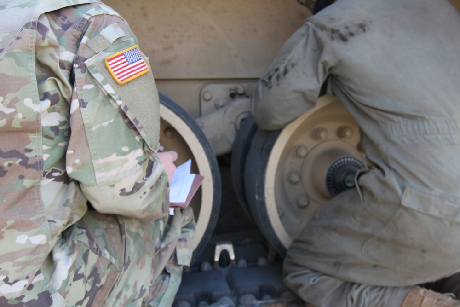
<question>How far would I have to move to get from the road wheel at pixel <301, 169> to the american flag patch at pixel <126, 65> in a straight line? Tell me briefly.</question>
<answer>Roughly 1.00 m.</answer>
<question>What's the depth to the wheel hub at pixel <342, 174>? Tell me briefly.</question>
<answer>Roughly 2.04 m.</answer>
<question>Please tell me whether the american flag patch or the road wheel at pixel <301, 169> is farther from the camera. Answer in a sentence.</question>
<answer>The road wheel is deeper.</answer>
